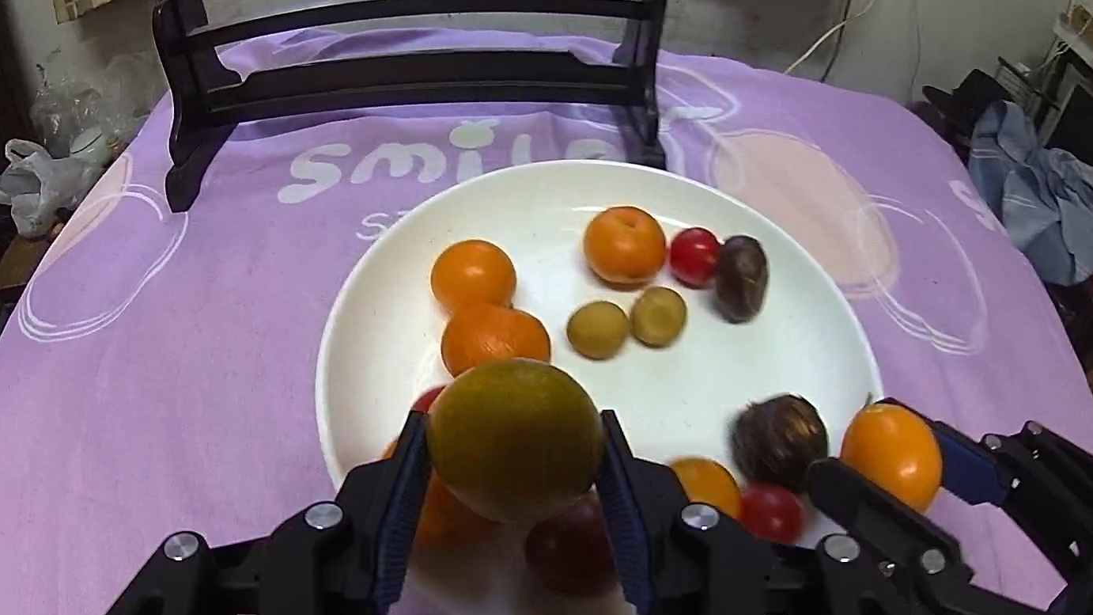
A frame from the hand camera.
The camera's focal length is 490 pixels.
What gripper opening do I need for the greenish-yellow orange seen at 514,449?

3.7 centimeters

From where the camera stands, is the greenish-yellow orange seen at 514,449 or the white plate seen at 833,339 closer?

the greenish-yellow orange

